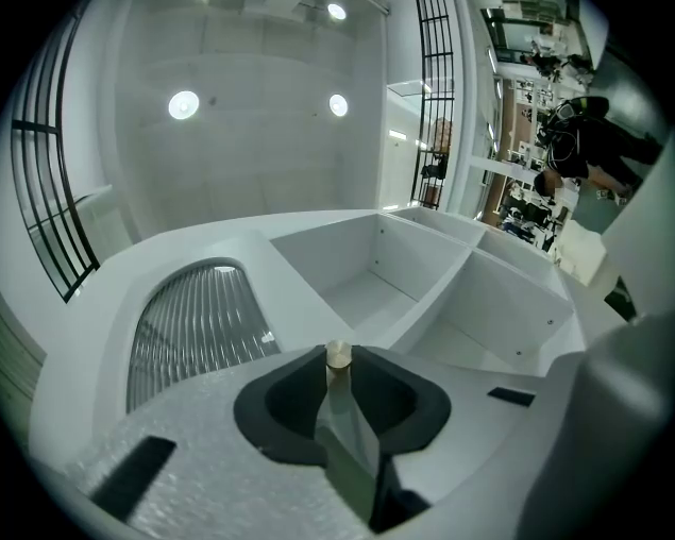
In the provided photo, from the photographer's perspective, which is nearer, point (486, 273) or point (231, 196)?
point (486, 273)

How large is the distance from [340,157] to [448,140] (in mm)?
2767

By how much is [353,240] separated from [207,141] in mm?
4032

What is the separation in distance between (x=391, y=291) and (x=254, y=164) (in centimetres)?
399.8

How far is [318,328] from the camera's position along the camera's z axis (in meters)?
0.150

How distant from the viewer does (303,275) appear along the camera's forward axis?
1.503 feet

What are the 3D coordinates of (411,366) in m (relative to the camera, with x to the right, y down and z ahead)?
(0.038, 0.049, 0.070)

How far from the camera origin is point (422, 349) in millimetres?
372

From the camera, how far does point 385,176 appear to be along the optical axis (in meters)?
4.423

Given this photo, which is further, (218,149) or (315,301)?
(218,149)

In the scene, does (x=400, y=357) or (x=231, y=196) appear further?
(x=231, y=196)

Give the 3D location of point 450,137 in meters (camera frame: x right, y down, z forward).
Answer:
(2.637, -3.091, 2.638)

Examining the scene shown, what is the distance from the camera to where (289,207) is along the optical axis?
3.972 meters

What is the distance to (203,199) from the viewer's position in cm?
272.9

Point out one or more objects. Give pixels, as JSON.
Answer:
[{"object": "knob", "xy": [337, 355]}]

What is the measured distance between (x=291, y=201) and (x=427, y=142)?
152.28 inches

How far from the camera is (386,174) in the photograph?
438.0 cm

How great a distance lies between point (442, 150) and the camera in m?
2.929
